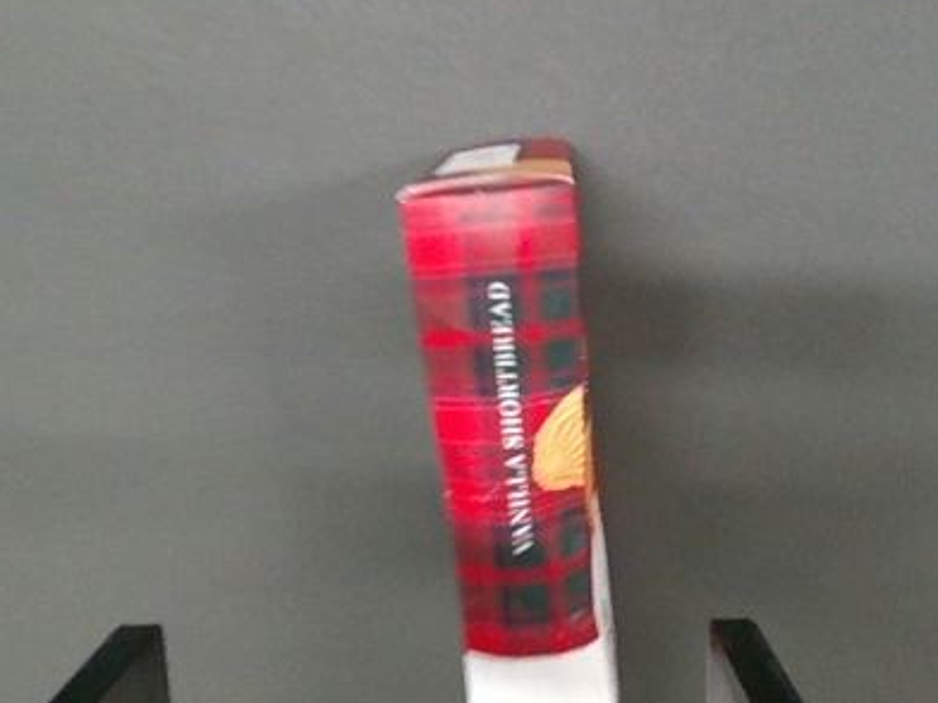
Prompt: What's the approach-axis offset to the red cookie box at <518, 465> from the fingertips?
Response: around 7.2 centimetres

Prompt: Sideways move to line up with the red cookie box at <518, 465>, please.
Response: right 1.7 centimetres

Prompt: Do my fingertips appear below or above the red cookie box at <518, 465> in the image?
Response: below

